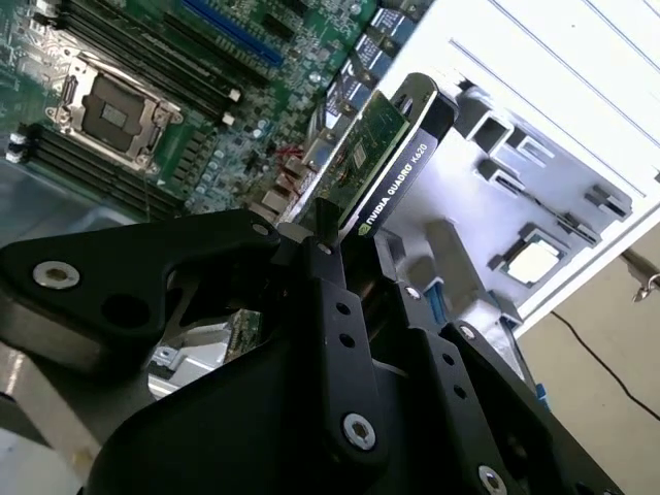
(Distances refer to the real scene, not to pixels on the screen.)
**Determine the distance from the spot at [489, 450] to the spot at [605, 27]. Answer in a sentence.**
The segment joining the spot at [489, 450] and the spot at [605, 27] has a length of 0.398 m.

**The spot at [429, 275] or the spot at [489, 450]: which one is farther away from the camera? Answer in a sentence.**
Of the spot at [429, 275] and the spot at [489, 450], the more remote from the camera is the spot at [429, 275].

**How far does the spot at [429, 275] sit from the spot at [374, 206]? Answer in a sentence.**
In the real scene, the spot at [374, 206] and the spot at [429, 275] are separated by 0.308 m, point to point.

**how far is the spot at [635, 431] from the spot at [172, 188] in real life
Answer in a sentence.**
distance from the spot at [172, 188] to the spot at [635, 431] is roughly 2.553 m

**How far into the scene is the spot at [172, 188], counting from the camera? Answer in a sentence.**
Measured from the camera, the spot at [172, 188] is 0.384 m away.

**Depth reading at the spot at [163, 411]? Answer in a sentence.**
From the lens, the spot at [163, 411] is about 0.059 m away.

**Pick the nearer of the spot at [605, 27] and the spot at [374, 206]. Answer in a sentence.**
Between the spot at [374, 206] and the spot at [605, 27], the nearer to the camera turns out to be the spot at [374, 206].

